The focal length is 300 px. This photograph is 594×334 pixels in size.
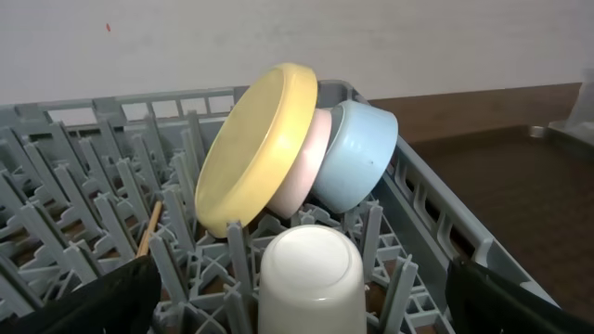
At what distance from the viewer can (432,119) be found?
55.1 centimetres

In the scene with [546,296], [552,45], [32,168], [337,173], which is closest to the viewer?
[546,296]

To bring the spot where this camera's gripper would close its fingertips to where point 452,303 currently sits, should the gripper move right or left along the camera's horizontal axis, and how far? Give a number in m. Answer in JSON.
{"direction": "right", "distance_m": 0.045}

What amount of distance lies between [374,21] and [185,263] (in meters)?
0.52

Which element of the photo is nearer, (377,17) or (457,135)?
(457,135)

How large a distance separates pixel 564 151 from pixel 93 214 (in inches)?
24.66

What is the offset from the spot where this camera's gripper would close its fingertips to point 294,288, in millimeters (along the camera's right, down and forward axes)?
(-1, 28, 58)

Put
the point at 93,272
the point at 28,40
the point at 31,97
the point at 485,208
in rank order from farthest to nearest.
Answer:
the point at 31,97
the point at 28,40
the point at 485,208
the point at 93,272

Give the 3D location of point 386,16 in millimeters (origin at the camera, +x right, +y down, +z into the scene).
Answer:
(163, -282, 558)

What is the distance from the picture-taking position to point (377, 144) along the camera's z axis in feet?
0.86

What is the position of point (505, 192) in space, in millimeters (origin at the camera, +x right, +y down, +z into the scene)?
(257, 31, 372)

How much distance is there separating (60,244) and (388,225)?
301 mm

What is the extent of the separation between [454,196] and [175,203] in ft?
0.72

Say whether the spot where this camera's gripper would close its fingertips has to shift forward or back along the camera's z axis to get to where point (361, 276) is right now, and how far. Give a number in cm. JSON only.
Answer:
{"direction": "forward", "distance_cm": 6.9}

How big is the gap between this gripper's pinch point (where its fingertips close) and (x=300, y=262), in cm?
7.2

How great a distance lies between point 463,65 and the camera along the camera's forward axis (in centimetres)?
64.0

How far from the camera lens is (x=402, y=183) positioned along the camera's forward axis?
11.50 inches

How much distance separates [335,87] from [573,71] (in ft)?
2.15

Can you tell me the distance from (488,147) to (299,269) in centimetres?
42.4

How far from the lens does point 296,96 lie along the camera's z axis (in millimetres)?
229

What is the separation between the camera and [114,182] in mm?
390

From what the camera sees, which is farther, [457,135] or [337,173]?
[457,135]

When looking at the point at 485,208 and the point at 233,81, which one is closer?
the point at 485,208

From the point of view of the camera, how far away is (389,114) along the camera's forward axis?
29.0cm

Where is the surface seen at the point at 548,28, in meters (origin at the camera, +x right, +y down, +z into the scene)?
(0.525, -0.294, 0.630)

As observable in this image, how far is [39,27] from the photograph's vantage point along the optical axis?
47.3 cm

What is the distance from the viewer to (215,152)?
1.055 feet
